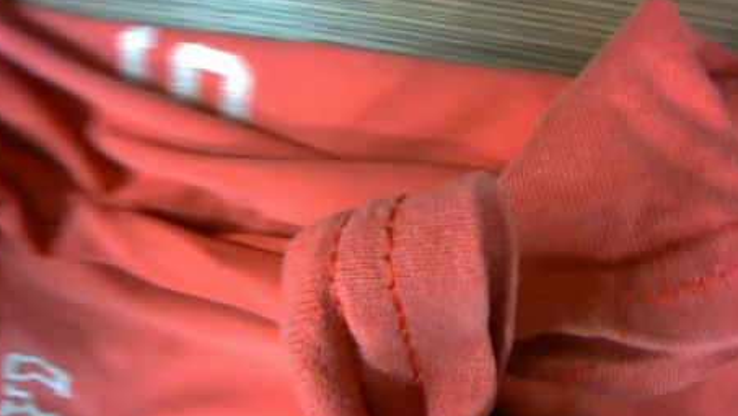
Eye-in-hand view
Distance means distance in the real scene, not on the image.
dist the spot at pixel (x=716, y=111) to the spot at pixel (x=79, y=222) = 20.1 cm
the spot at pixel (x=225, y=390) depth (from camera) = 20.7 cm
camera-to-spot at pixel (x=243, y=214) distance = 18.5 cm
